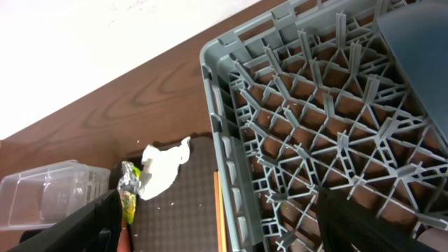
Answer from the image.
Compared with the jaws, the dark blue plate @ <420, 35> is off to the right.
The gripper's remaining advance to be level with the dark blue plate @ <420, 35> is 104 mm.
